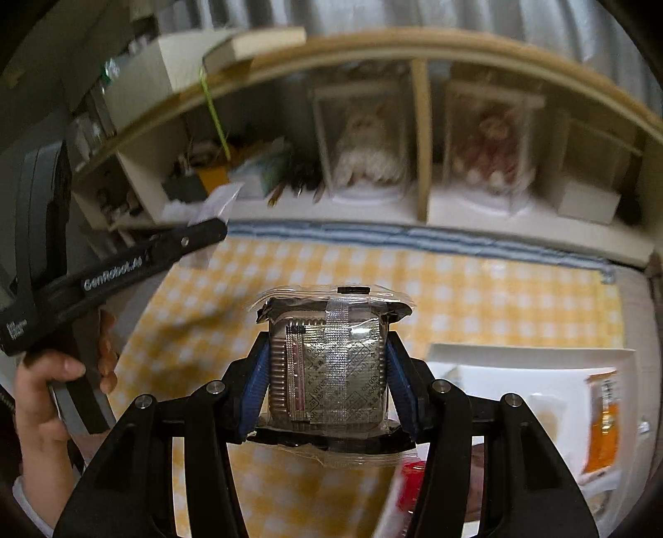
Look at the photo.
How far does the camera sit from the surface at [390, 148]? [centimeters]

36.6

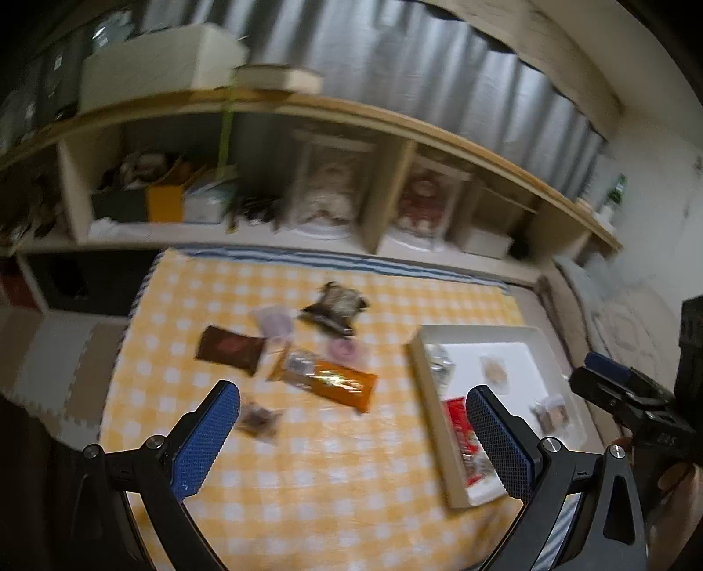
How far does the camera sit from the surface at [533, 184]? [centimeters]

48.7

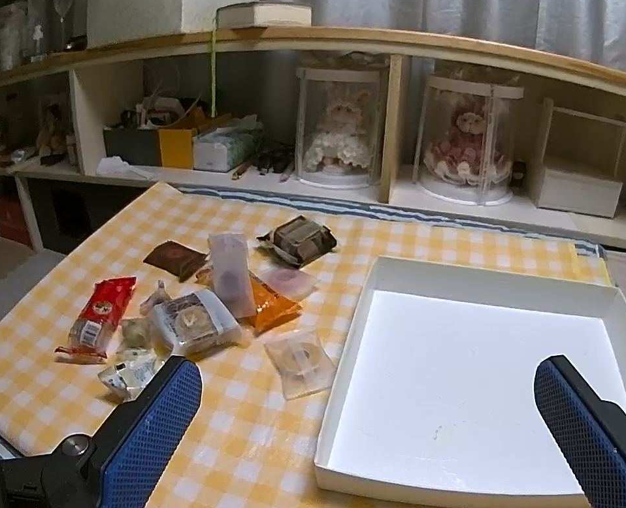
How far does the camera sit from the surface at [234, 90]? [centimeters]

87.3

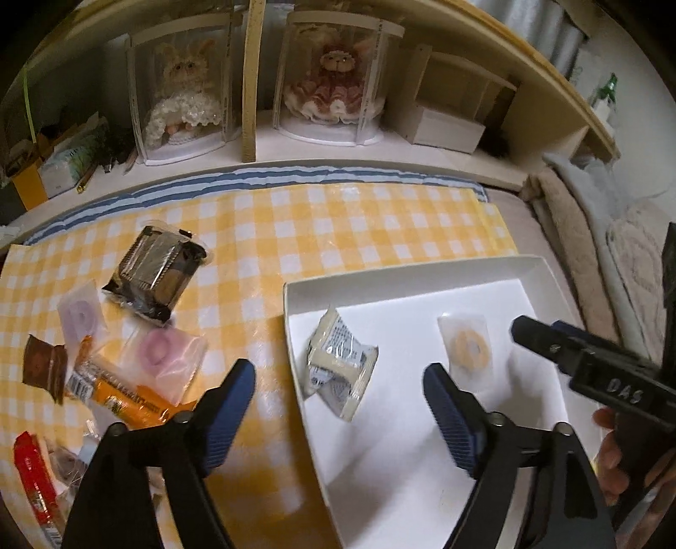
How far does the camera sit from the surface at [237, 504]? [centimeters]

12.5

